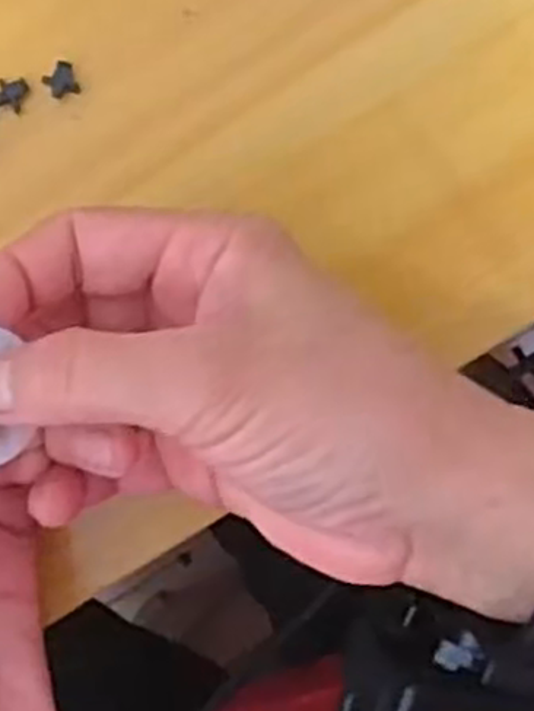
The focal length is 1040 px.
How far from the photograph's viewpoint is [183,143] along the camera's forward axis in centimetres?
30.4

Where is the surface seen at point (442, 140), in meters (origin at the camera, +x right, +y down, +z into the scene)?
(0.050, -0.061, 0.301)

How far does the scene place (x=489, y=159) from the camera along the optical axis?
0.987ft

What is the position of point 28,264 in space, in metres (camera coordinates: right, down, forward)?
(-0.058, -0.022, 0.249)

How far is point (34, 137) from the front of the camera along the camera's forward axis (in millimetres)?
305

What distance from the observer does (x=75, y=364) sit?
0.22 m

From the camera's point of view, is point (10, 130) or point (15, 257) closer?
point (15, 257)

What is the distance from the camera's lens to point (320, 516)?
22.5 centimetres

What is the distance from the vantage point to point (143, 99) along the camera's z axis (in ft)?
1.00

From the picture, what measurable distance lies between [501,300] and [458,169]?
39 millimetres

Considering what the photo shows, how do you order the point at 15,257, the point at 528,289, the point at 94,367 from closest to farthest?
the point at 94,367, the point at 15,257, the point at 528,289

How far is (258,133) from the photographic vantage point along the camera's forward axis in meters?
0.30

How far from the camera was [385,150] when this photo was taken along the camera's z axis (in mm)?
302

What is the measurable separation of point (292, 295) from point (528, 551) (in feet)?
0.24

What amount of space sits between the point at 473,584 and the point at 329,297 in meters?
0.07

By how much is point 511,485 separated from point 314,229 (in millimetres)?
110

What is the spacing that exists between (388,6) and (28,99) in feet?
0.35

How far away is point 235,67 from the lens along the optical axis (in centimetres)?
30.4

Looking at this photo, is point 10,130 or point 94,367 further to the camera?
point 10,130

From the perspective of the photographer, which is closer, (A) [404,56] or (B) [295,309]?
(B) [295,309]

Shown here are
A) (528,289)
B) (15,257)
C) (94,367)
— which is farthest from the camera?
(528,289)

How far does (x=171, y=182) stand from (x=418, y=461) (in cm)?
12.9

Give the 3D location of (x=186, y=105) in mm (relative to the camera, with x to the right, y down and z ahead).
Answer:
(-24, -73, 304)
